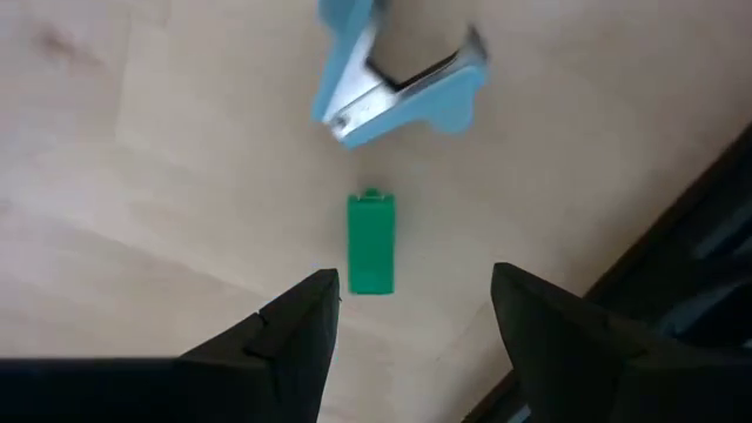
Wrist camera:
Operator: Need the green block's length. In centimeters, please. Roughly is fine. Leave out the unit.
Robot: 4
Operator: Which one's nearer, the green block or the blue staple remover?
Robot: blue staple remover
